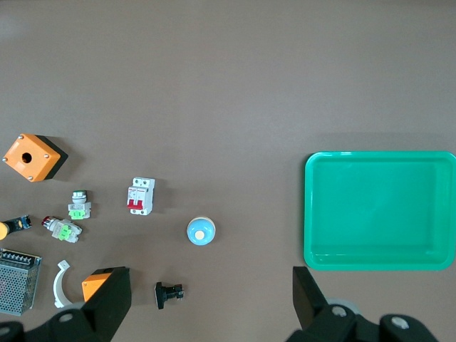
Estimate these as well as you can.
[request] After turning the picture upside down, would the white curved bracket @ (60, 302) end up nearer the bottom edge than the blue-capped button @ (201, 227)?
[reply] no
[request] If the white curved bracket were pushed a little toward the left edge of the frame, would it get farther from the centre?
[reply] yes
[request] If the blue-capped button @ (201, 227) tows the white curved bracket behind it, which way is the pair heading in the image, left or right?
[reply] right
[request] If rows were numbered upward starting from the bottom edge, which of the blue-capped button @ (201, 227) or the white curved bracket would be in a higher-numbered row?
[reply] the blue-capped button
